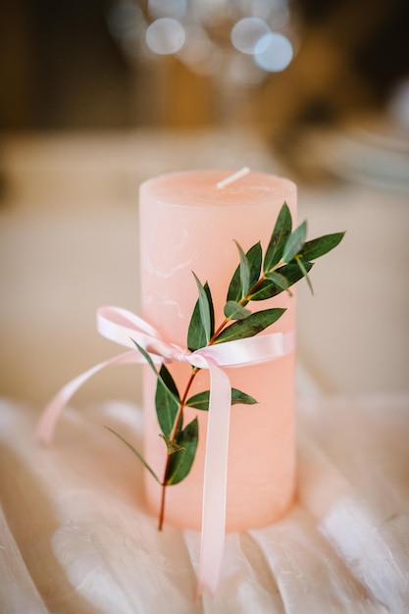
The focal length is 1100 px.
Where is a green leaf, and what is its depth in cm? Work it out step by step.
Pixel: (166, 400)
Edge pixels: (164, 365), (168, 435)
Size in the image = √((168 - 164)² + (435 - 365)²) = 70 px
Actual size ≈ 3.1 cm
Depth = focal length × actual size / size in the image = 1100 × 3.1 / 70 = 48.7 cm
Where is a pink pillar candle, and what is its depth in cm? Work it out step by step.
Pixel: (169, 306)
Edge pixels: (201, 171), (239, 530)
Size in the image = √((239 - 201)² + (530 - 171)²) = 361 px
Actual size ≈ 16.4 cm
Depth = focal length × actual size / size in the image = 1100 × 16.4 / 361 = 50.0 cm
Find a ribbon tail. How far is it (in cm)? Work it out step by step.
Pixel: (214, 482)
Edge pixels: (212, 593), (220, 370)
Size in the image = √((220 - 212)² + (593 - 370)²) = 223 px
Actual size ≈ 9.4 cm
Depth = focal length × actual size / size in the image = 1100 × 9.4 / 223 = 46.4 cm
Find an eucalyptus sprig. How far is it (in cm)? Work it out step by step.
Pixel: (232, 327)
Edge pixels: (159, 527), (300, 224)
Size in the image = √((300 - 159)² + (527 - 224)²) = 334 px
Actual size ≈ 14.0 cm
Depth = focal length × actual size / size in the image = 1100 × 14.0 / 334 = 46.1 cm
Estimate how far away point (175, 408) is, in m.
0.488
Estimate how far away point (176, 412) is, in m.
0.488
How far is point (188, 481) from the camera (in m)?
0.508
